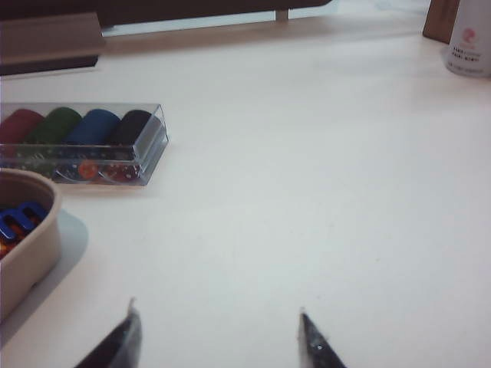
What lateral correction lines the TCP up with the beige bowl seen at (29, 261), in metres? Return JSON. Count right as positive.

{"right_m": -0.129}

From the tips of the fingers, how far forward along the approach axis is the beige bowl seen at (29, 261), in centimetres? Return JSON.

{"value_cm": 9.4}

